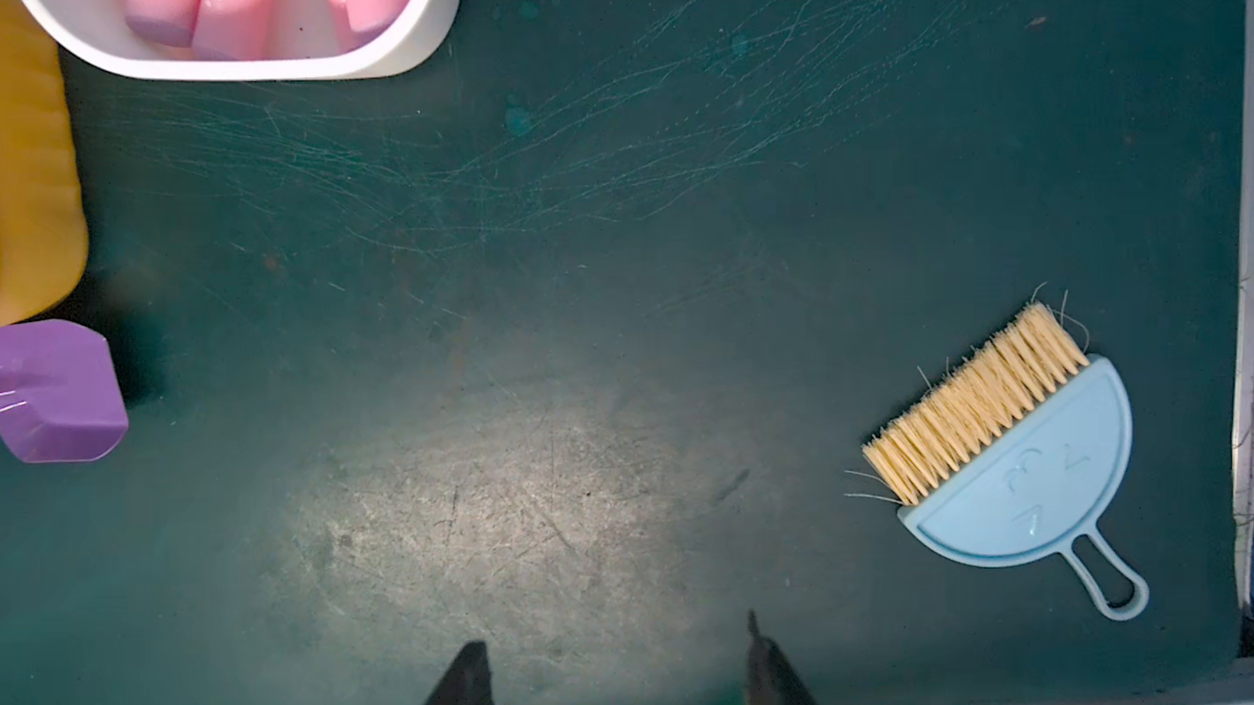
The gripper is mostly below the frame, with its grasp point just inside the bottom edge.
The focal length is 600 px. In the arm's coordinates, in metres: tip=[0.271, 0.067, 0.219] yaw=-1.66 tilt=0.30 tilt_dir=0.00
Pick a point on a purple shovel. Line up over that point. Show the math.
Purple shovel: pixel (42, 383)
Going straight down, the gripper lands at: (620, 382)
Gap right in the image ~ -0.290 m
Gap up in the image ~ -0.003 m
Image right, in the arm's axes = (cos(yaw), sin(yaw)) = (cos(-1.66), sin(-1.66)) = (-0.089, -0.996)
Image up, in the arm's axes = (-sin(yaw), cos(yaw)) = (0.996, -0.089)
Move = gap right * image right + gap up * image up = -0.290 * (-0.089, -0.996) + (-0.003) * (0.996, -0.089) = (0.023, 0.289) m
New position = tip + move = (0.271, 0.067) + (0.023, 0.289) = (0.294, 0.356) m
Distance to move = sqrt(0.023**2 + 0.289**2) = 0.290 m
Lined up to begin with (within 0.02 m)? 0.290 >= 0.02, so no
